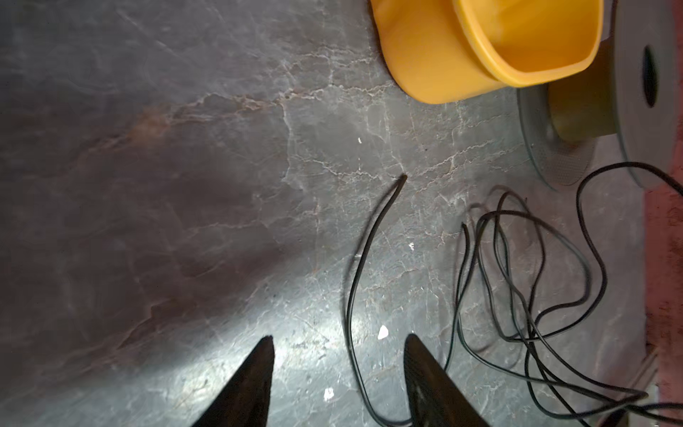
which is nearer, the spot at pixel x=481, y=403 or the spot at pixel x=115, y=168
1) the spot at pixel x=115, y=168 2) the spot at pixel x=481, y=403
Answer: 1
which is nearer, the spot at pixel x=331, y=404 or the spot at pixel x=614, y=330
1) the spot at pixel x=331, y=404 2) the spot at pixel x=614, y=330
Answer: 1
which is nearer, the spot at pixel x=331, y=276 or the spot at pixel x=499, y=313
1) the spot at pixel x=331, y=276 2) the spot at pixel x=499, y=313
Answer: 1
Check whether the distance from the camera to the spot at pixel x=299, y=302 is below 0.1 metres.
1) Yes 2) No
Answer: 2
